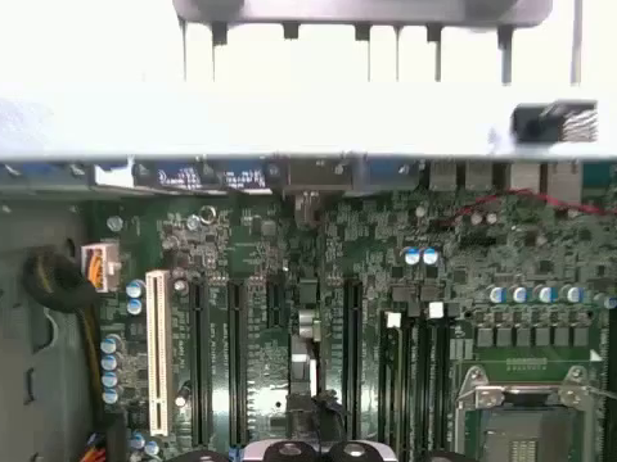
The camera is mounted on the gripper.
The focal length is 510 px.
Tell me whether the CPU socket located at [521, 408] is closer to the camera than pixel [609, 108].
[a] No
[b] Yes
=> a
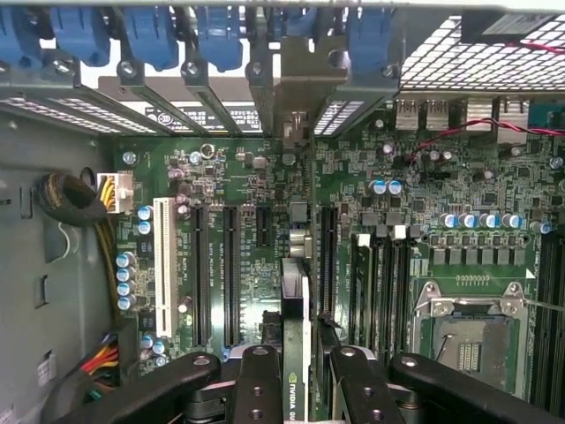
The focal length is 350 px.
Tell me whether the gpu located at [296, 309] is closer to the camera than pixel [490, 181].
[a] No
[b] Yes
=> b
